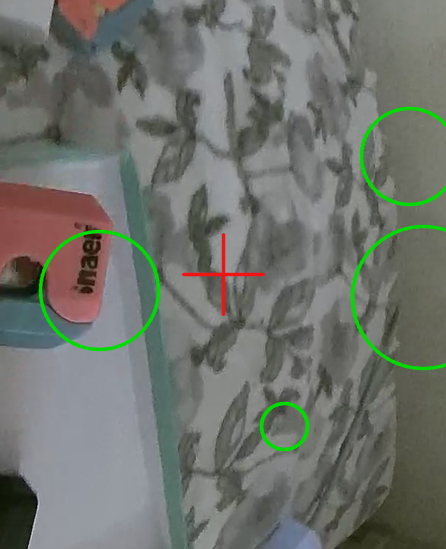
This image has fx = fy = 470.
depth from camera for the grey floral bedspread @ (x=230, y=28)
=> 305mm
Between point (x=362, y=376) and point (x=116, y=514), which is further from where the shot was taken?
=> point (x=362, y=376)
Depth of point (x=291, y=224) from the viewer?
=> 345mm
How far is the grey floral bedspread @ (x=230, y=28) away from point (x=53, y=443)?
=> 296mm
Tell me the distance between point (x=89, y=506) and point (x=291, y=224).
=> 236mm
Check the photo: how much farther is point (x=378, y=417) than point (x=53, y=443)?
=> 254mm
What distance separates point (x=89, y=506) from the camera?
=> 242mm
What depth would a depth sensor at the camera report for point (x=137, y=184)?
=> 223mm
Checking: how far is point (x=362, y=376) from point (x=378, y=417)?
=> 75mm
